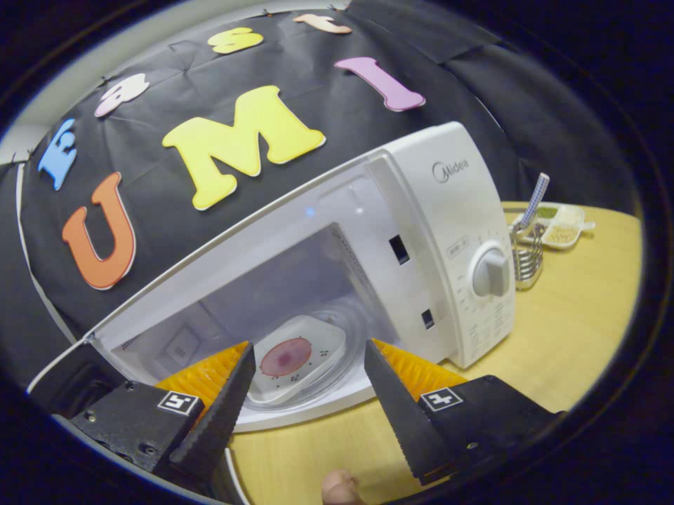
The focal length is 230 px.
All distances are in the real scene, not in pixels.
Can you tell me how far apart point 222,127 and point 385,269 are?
51.3 centimetres

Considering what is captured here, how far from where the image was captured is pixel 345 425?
0.584 ft

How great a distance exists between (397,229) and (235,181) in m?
0.401

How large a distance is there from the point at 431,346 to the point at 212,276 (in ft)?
0.678

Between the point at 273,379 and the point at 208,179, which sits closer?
the point at 273,379

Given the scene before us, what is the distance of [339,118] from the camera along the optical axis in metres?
0.450

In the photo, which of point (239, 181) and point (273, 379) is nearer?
point (273, 379)

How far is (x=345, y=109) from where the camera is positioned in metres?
0.449

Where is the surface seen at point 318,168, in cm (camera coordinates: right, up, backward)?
(-3.5, 20.7, -45.7)

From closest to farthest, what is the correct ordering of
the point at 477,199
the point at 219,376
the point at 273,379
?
the point at 219,376, the point at 477,199, the point at 273,379

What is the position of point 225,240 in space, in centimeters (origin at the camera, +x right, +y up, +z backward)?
(-7.0, 0.9, -13.0)

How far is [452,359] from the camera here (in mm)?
191

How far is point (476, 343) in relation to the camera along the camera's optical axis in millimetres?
168

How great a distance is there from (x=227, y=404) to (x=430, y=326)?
177 mm

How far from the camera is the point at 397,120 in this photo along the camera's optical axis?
47.6 cm

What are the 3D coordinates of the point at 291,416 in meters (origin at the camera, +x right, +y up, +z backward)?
(-0.041, -0.210, -0.185)

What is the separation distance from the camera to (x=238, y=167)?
0.419 metres

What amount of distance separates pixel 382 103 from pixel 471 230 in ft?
1.766

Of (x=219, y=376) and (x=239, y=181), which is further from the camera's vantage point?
(x=239, y=181)

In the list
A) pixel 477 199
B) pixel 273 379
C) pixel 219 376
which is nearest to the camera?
pixel 219 376

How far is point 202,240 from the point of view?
42.1cm

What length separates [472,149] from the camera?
0.403 ft

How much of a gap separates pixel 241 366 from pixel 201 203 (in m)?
0.433
